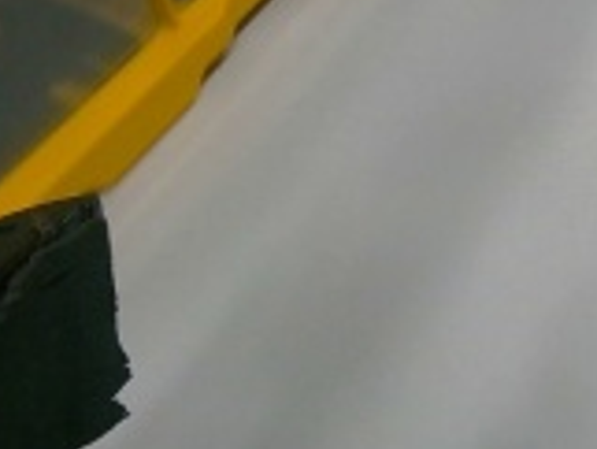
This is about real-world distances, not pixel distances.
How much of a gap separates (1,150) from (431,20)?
167mm

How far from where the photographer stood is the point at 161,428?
247 millimetres

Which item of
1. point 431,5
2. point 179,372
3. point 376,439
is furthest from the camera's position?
point 431,5

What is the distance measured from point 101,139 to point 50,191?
0.024 meters

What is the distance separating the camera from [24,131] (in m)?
0.276

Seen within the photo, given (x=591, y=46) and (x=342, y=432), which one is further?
(x=591, y=46)

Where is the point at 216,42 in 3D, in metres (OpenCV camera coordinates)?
(-0.030, -0.069, 0.313)

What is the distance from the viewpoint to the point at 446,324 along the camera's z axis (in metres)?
0.249

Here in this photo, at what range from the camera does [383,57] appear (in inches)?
12.49

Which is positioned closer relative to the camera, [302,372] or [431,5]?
[302,372]

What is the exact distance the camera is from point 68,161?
0.280 metres

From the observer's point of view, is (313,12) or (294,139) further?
(313,12)

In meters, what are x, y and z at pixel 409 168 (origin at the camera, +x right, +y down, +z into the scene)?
(0.040, -0.020, 0.285)

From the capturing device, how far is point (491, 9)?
0.323 meters

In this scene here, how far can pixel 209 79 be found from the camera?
32.4cm

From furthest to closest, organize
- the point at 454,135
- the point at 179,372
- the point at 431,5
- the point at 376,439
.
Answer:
the point at 431,5 → the point at 454,135 → the point at 179,372 → the point at 376,439

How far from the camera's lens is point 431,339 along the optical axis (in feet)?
0.811

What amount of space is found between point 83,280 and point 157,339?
0.596 ft

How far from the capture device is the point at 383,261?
0.265 meters

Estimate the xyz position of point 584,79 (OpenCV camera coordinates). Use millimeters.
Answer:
(109, -56, 295)

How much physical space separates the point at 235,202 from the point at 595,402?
5.44 inches

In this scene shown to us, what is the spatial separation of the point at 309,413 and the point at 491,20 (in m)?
0.176

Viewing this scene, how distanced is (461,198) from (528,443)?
88 millimetres
